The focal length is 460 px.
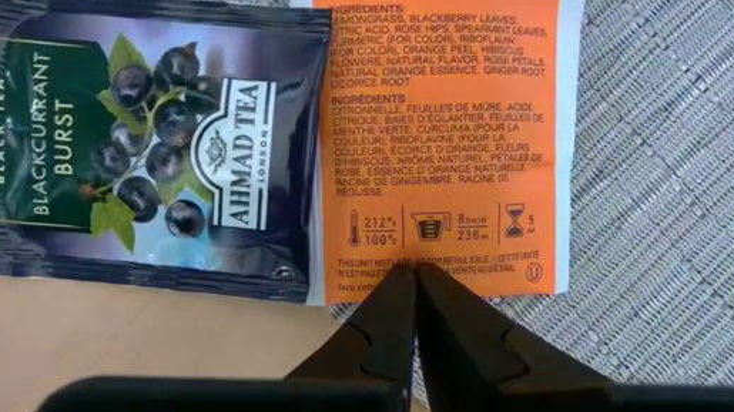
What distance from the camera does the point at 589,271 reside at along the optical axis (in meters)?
0.116

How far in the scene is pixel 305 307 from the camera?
110 millimetres

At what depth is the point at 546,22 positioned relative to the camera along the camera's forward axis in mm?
115

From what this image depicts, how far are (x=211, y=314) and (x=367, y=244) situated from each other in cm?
4.0

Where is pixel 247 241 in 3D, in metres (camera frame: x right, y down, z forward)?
(-0.028, 0.008, 0.106)

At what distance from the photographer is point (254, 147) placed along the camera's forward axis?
0.104 metres

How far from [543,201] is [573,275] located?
0.066 ft

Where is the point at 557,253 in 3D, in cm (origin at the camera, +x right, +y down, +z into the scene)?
(4.7, 1.2, 11.5)

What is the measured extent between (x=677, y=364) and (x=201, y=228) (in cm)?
12.3

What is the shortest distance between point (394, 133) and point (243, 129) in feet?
0.115

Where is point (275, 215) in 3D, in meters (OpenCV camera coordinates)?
(-0.021, 0.002, 0.105)

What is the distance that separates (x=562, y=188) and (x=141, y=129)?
10.2 centimetres

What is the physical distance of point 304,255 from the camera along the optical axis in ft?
0.349

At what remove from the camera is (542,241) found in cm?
11.4

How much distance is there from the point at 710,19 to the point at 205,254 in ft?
0.463

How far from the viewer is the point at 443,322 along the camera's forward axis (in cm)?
7.6

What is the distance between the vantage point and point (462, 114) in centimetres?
11.2

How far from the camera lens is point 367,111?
10.9 centimetres
